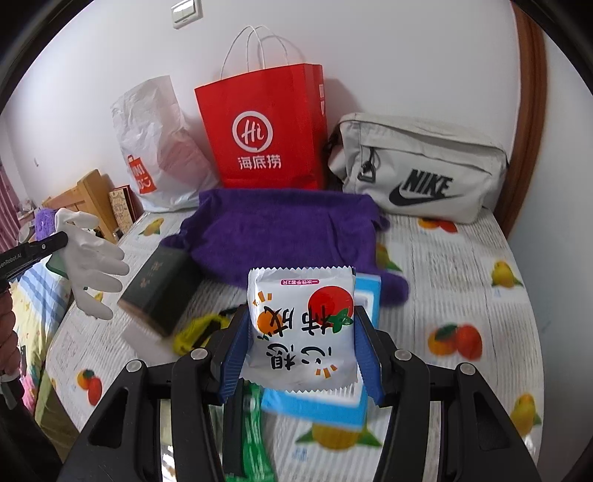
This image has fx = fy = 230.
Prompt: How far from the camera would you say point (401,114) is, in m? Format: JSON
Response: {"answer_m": 0.394}

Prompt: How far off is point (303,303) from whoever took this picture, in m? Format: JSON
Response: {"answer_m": 0.104}

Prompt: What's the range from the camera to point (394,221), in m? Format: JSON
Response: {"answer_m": 0.401}

